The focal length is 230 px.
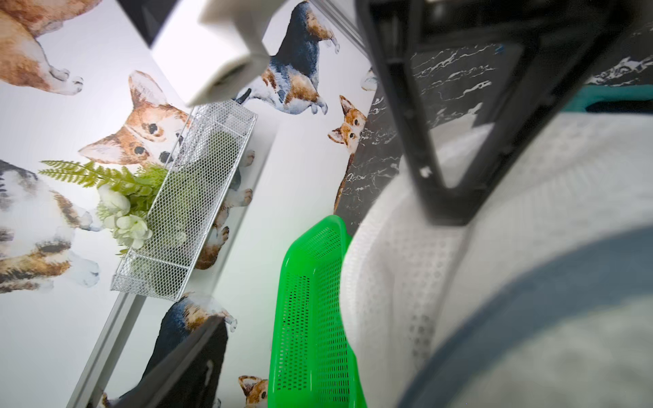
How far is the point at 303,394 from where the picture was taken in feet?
1.569

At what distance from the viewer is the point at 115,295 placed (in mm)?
469

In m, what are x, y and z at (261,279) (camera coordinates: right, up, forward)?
(-0.158, -0.205, 0.625)

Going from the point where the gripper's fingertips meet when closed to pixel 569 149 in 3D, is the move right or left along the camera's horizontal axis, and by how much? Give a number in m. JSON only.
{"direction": "right", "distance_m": 0.081}

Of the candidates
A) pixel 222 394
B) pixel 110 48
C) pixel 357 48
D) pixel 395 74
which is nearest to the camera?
pixel 395 74

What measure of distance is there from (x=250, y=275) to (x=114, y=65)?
528 millimetres

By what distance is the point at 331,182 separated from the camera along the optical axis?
73.5 centimetres

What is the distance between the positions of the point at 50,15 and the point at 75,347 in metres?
0.595

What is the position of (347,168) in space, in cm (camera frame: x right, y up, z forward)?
(9.6, 9.7, 77.0)

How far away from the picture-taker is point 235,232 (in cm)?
59.2

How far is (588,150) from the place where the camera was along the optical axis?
2.81 inches

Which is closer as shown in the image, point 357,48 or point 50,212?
point 50,212

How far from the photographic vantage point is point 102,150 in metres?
0.457

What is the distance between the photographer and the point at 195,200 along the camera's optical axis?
43.2 cm

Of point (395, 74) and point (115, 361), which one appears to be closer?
point (395, 74)

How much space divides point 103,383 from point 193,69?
685 millimetres

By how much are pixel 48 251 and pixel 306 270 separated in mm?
528

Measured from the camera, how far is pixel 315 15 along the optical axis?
2.290 feet

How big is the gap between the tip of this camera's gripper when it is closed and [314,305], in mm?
555

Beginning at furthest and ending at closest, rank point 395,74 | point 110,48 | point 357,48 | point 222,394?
point 357,48 → point 222,394 → point 110,48 → point 395,74

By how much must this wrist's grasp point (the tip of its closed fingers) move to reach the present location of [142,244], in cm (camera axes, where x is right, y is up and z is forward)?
(-29.8, -2.1, 29.0)

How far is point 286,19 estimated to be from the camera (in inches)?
25.82

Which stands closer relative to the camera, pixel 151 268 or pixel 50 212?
pixel 151 268

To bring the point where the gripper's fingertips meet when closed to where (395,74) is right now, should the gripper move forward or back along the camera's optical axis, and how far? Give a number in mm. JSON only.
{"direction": "back", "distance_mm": 19}

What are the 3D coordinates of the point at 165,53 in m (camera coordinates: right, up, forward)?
(-0.049, 0.044, 0.073)

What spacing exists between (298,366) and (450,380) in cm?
53.1

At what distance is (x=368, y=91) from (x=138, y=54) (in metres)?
0.646
